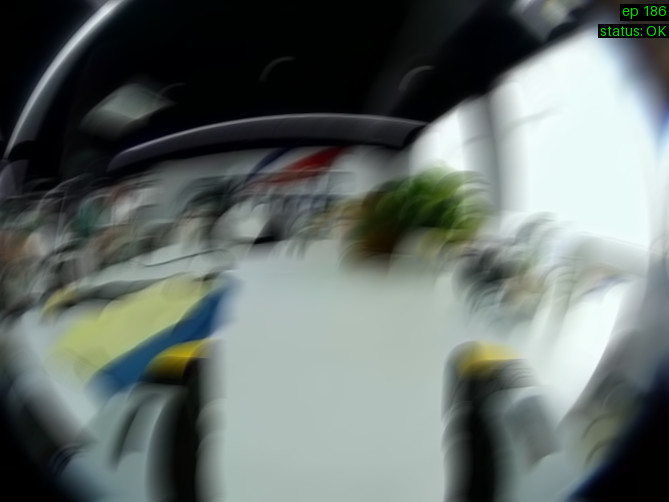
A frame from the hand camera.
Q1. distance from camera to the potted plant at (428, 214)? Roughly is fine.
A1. approximately 0.63 m

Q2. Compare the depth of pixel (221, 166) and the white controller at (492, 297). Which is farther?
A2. pixel (221, 166)

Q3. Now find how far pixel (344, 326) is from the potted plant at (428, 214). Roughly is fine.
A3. approximately 0.46 m

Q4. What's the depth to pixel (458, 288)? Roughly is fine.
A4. approximately 0.54 m

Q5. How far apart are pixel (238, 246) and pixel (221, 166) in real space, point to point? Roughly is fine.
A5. approximately 5.23 m

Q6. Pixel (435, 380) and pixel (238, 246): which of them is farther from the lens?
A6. pixel (238, 246)

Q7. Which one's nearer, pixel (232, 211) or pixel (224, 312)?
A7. pixel (224, 312)

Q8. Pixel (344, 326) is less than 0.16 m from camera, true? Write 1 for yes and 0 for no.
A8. 0

